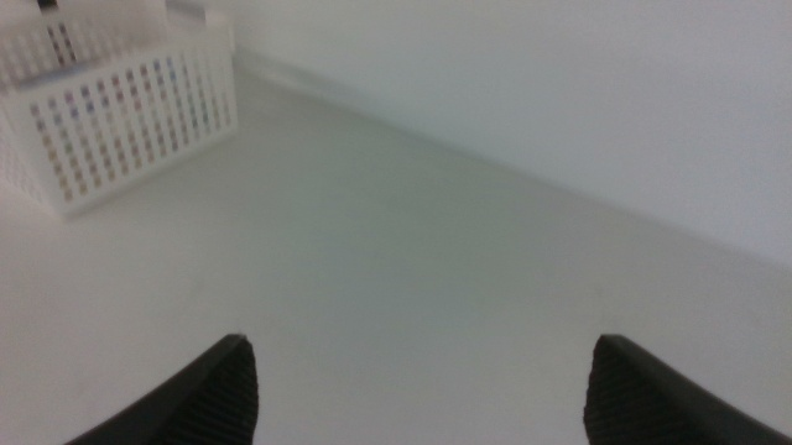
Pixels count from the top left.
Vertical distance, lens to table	14.0 in
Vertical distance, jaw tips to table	10.1 in
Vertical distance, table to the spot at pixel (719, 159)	3.1 in
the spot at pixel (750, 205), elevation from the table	1.7 in
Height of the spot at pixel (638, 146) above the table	2.6 in
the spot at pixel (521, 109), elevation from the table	2.6 in
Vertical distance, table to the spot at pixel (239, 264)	0.0 in
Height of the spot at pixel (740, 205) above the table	1.6 in
